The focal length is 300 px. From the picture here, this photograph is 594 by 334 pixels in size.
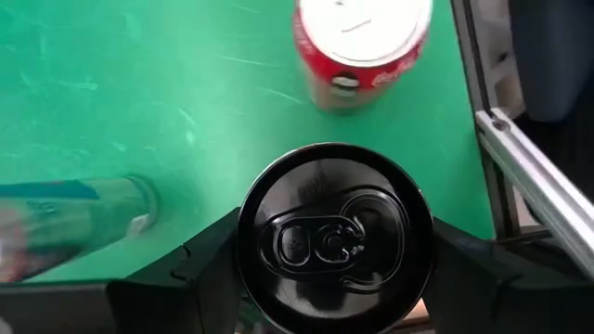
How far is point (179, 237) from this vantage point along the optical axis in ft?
0.842

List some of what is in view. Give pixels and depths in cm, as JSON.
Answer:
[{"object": "red can", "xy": [362, 46], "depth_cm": 13.3}, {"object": "blue can", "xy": [75, 218], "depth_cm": 16.9}, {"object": "black frame rail", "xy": [529, 176], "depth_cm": 19.4}]

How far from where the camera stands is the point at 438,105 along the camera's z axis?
26.1cm

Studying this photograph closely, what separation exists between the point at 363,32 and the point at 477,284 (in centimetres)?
11.0

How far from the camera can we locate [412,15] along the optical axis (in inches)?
5.24

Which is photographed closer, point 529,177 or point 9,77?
point 529,177

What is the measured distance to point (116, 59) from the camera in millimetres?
250

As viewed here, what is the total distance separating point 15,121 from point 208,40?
6.92 inches

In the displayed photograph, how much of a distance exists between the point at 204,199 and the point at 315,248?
19.3 cm

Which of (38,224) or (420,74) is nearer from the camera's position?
(38,224)

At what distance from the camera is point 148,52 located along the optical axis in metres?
0.251

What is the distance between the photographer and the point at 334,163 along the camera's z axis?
89 mm

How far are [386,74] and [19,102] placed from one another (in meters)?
0.297

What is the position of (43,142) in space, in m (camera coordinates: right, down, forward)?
(-0.217, -0.023, 0.250)

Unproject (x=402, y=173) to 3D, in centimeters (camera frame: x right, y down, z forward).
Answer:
(2.9, 0.1, 8.6)

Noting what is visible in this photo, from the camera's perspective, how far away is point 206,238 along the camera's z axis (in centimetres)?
7.9

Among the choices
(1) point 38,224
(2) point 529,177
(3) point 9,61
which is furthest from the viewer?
(3) point 9,61

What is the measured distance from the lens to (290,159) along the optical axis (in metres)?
0.087
